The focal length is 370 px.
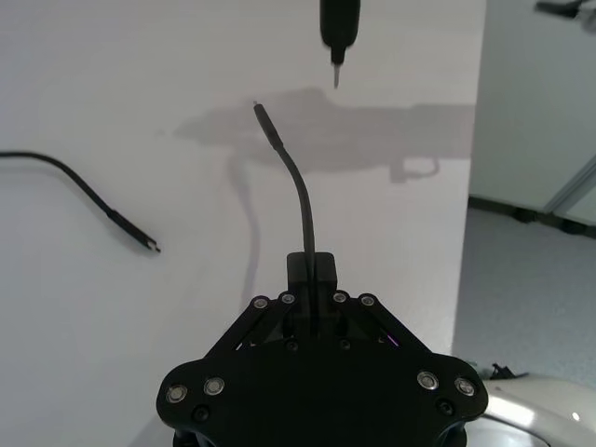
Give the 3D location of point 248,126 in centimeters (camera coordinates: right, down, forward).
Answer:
(-3.9, -7.8, 28.9)

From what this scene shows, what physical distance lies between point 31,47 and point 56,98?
0.108 metres

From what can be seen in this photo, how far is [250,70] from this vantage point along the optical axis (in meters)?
0.334

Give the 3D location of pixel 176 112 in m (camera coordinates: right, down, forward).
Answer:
(-0.099, -0.092, 0.299)

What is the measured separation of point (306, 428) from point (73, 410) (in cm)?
14.0

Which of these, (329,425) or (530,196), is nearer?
(329,425)

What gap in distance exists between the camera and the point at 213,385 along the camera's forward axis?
0.338 ft

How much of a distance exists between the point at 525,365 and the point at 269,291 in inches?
41.69

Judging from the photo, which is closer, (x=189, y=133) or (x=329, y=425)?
(x=329, y=425)

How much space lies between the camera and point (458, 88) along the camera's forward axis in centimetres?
32.4

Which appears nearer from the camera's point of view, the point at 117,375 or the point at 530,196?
the point at 117,375

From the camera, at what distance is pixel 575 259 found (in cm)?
117.8

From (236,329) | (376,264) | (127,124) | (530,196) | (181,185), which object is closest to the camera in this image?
(236,329)

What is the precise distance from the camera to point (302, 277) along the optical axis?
15.9 centimetres

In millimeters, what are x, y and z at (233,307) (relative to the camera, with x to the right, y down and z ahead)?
(-35, 46, 203)

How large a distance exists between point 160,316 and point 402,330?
0.427 feet

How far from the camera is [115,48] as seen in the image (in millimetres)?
359

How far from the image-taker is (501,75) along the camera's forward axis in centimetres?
87.8

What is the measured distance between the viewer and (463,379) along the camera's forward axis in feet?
0.345

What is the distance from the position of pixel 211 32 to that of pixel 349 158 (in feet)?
0.733

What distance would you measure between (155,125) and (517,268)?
1.206 metres

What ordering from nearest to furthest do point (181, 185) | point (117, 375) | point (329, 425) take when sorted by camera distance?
point (329, 425), point (117, 375), point (181, 185)

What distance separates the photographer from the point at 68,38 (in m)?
0.374
